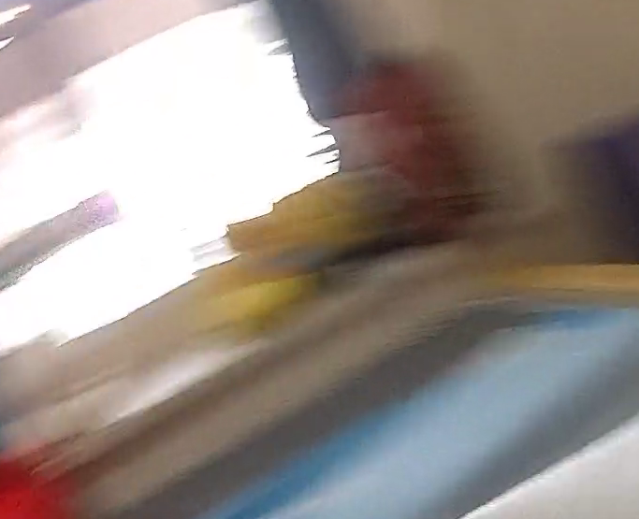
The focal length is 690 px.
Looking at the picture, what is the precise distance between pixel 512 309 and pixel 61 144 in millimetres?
1498

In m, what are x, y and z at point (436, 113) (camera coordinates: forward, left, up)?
(1.298, -0.211, 0.278)

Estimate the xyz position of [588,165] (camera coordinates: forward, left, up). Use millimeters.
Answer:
(1130, -444, 173)

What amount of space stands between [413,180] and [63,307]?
119.6 centimetres

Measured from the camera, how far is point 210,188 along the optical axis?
2.140 m

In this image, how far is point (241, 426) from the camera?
3.985 feet

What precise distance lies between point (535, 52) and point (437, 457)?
87.4 centimetres

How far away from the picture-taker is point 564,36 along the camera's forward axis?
3.937 feet

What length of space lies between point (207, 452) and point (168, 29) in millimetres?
1423

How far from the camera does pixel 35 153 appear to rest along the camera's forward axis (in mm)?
2043

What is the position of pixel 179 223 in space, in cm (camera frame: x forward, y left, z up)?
(213.1, 42.6, 11.7)

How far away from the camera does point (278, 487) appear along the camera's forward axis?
881 mm

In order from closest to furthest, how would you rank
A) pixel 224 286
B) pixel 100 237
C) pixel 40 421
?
pixel 40 421, pixel 224 286, pixel 100 237

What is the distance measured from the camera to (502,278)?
1.269 meters

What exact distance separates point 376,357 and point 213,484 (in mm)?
387

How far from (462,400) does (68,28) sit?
1803mm

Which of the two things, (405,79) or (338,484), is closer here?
(338,484)

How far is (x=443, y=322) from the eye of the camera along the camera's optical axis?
1300 mm

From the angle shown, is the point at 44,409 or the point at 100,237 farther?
the point at 100,237

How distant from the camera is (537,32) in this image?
1250mm

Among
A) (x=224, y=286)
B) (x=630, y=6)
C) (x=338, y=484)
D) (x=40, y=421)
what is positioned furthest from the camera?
(x=224, y=286)

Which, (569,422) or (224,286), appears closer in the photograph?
(569,422)

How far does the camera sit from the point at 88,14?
6.771ft
